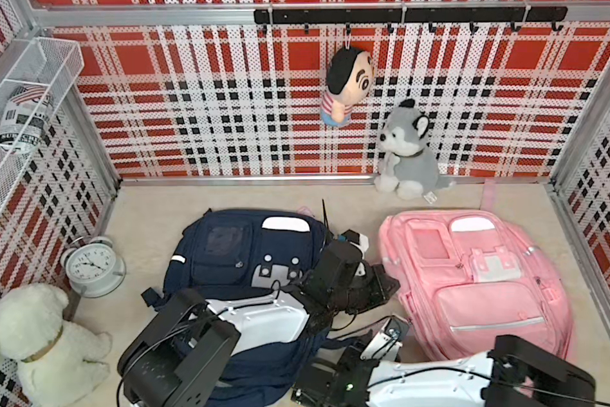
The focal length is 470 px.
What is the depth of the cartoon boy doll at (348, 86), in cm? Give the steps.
Edge pixels: (344, 123), (351, 48)
Physical span ≈ 15.1 cm
Apparent span = √((351 − 344)² + (123 − 48)²) = 75 px
Depth = focal length × physical span / apparent span = 470 × 15.1 / 75 = 94.6 cm
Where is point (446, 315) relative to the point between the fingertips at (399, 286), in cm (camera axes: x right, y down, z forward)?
8.7, 5.2, -1.7
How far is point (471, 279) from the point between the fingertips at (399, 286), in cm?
17.2
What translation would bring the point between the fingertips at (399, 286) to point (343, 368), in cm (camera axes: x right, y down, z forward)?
-11.3, 12.5, -10.8
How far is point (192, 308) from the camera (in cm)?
53.3
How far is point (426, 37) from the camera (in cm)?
98.8
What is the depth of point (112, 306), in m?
1.021
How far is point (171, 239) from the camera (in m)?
1.131
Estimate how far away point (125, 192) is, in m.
1.236
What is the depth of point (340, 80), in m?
0.922
